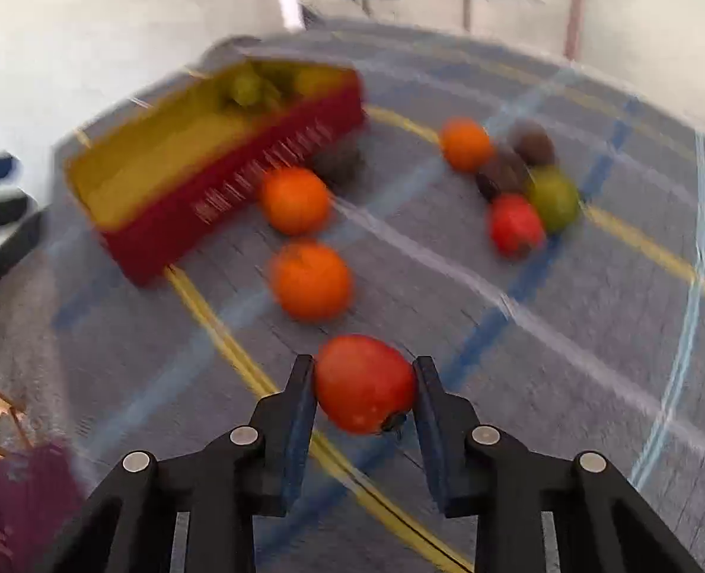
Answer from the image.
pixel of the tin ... 224,166
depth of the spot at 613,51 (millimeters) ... 533
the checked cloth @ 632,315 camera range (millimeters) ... 160
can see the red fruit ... YES
